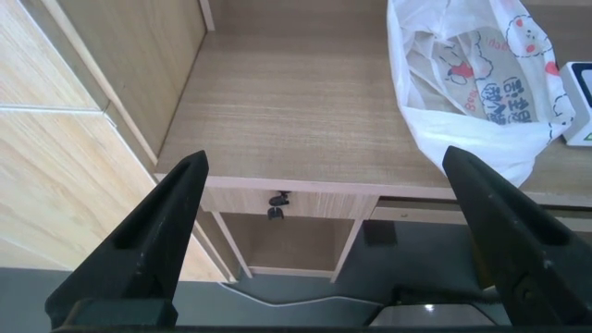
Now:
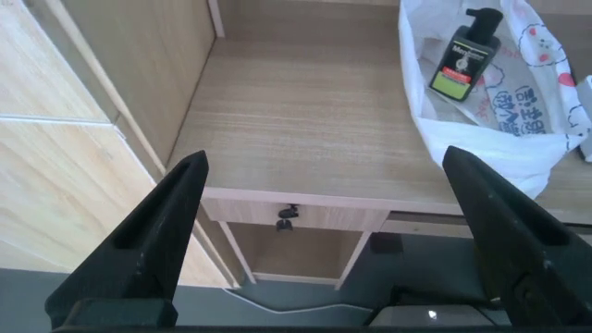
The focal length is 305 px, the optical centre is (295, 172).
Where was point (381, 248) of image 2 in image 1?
[376, 241]
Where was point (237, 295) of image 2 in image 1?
[233, 289]
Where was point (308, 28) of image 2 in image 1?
[299, 21]
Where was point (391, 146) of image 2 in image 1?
[380, 135]
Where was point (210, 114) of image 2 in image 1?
[201, 105]
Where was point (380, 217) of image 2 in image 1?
[370, 204]
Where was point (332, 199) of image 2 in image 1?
[321, 186]
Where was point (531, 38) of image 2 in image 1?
[518, 29]
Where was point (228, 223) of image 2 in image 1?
[221, 213]
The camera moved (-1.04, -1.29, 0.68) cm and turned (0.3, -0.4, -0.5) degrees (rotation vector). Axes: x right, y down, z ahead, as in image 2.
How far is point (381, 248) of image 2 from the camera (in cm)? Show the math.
Same point in image 1: (376, 241)
Lens distortion: small
Corrected for the turn = (376, 241) rotated by (-0.3, 0.4, 0.5) degrees = (378, 244)
Parallax in y = 244 - 248 = -4 px, too small to triangulate
Depth by eye ≈ 102.9 cm
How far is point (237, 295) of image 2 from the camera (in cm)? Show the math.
Same point in image 1: (233, 289)
Lens distortion: small
Corrected for the turn = (233, 289) rotated by (-0.3, 0.4, 0.5) degrees = (234, 290)
Parallax in y = 290 - 295 = -5 px, too small to triangulate
Depth by eye ≈ 96.1 cm
